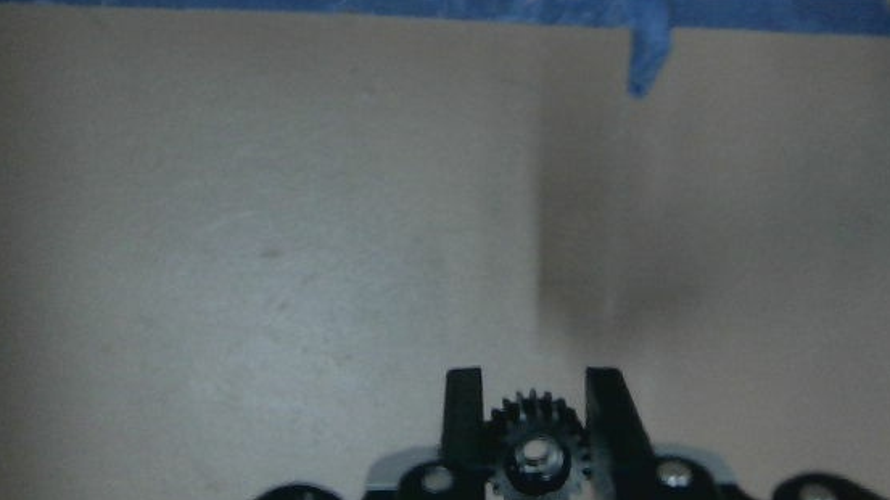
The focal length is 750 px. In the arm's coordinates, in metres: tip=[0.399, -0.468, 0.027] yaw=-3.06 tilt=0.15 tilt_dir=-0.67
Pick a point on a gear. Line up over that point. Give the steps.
Gear: pixel (536, 431)
Going straight down, the gripper lands at: (533, 415)
Error right in the picture ≈ 0.001 m
Error up in the picture ≈ 0.001 m
Picture right, in the arm's axes = (cos(yaw), sin(yaw)) = (cos(-3.06), sin(-3.06)) = (-0.997, -0.082)
Picture up, in the arm's axes = (-sin(yaw), cos(yaw)) = (0.082, -0.997)
Move = error right × picture right + error up × picture up = 0.001 × (-0.997, -0.082) + 0.001 × (0.082, -0.997) = (-0.001, -0.001) m
New position = tip + move = (0.399, -0.468) + (-0.001, -0.001) = (0.398, -0.469) m
Distance to move = √((-0.001)² + (-0.001)²) = 0.001 m
Lined up before the move (within 0.02 m)? 0.001 < 0.02, so yes
